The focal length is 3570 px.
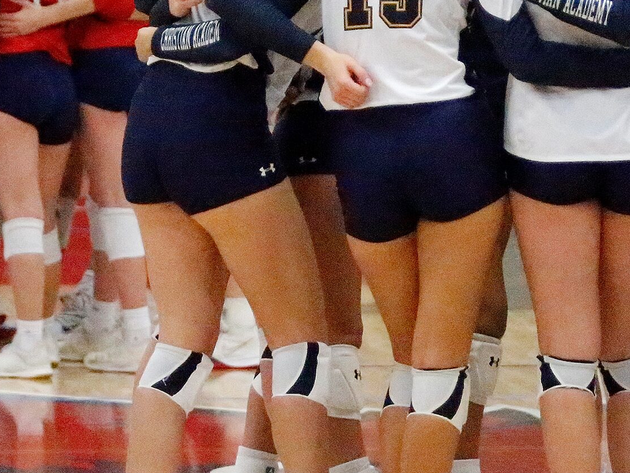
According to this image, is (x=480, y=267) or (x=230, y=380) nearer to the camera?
(x=480, y=267)

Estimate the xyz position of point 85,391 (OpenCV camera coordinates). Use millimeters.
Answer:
(-800, 539, 12493)

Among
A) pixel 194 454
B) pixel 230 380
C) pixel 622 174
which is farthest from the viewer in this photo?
pixel 230 380

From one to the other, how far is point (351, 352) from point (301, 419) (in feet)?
1.69

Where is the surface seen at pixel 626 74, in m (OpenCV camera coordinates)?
(0.65, -0.34, 7.46)

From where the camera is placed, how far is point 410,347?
26.7ft

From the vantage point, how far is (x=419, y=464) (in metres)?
7.68

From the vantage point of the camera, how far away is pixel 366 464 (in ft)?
28.2

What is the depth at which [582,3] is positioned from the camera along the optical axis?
7.31 m

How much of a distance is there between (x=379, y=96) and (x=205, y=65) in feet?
1.79

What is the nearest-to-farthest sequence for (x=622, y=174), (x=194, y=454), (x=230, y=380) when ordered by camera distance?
(x=622, y=174) < (x=194, y=454) < (x=230, y=380)

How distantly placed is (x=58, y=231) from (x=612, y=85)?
7.34 meters

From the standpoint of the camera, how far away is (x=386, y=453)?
8133mm

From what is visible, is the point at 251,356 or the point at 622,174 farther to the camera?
the point at 251,356

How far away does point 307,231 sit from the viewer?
819cm

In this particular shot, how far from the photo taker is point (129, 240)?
1334cm

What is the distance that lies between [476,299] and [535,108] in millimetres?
483

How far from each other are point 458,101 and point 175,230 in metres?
0.82

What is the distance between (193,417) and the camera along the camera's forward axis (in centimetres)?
1172

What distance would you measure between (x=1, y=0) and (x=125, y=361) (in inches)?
56.6

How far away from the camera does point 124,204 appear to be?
43.7ft

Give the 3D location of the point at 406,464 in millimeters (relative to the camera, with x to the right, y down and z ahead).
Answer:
(199, 492, 7714)

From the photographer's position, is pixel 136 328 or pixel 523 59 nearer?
pixel 523 59
